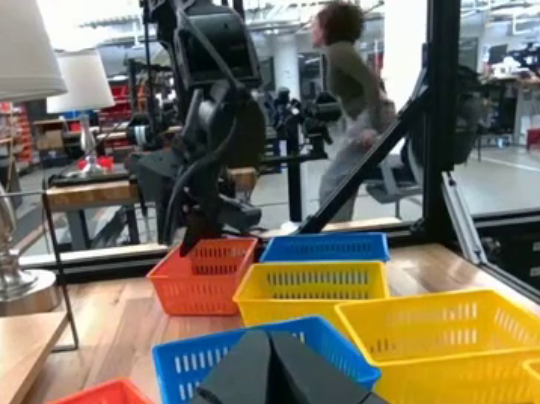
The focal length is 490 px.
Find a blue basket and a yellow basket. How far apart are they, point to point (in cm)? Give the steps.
Blue basket: at (329, 247), depth ≈ 68.4 cm
Yellow basket: at (450, 341), depth ≈ 48.4 cm
Difference in the image plane ≈ 13.0 cm
Depth difference = 68.4 - 48.4 = 20.0 cm
Distance = √(difference in the image plane² + depth difference²) = √(13.0² + 20.0²) = 23.9 cm
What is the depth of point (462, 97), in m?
0.740
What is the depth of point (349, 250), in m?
0.682
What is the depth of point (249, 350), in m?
0.091
